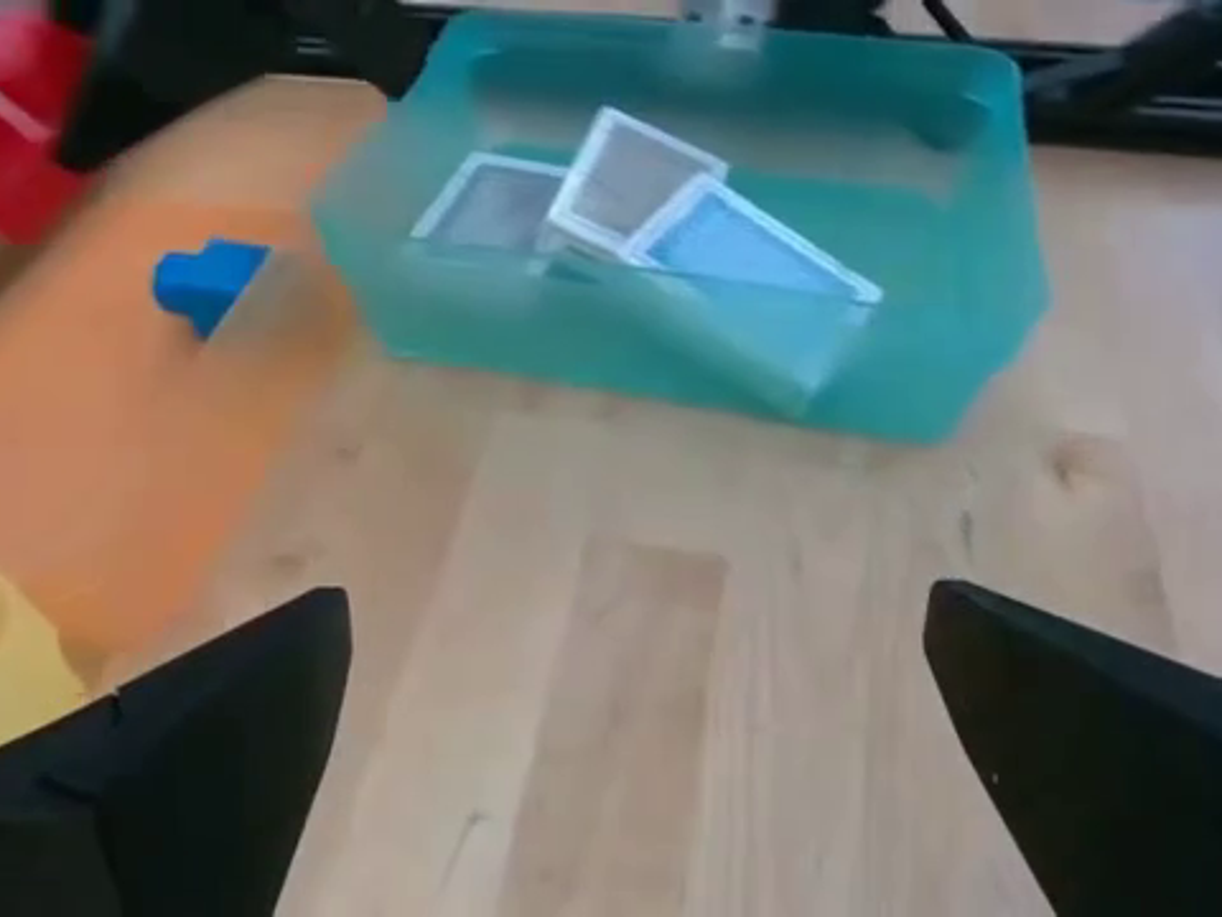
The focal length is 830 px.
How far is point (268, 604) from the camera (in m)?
0.273
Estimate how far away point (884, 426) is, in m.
0.299
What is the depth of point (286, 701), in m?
0.088
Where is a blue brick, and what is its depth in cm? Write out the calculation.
Pixel: (207, 281)
Opposite edges: (173, 312), (229, 239)
Span in pixels = √((229 - 173)² + (312 - 239)²) = 92 px
Physical span ≈ 3.8 cm
Depth = focal length × physical span / span in pixels = 830 × 3.8 / 92 = 34.3 cm
